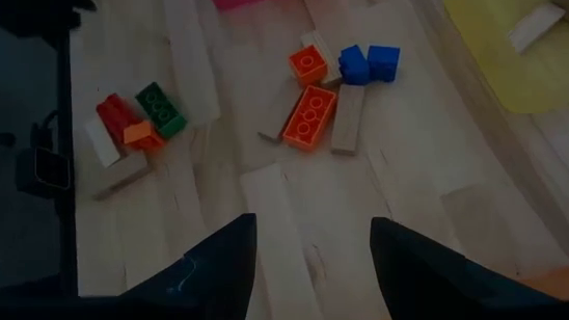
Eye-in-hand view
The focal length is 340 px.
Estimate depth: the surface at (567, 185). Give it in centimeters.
I'd say 30.0 cm.
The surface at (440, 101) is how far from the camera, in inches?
That's 13.9 in.
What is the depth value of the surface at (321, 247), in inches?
I'd say 12.6 in.
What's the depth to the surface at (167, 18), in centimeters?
About 47.0 cm from the camera.
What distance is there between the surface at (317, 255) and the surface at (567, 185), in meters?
Around 0.235 m.
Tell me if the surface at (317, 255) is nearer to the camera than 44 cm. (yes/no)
yes
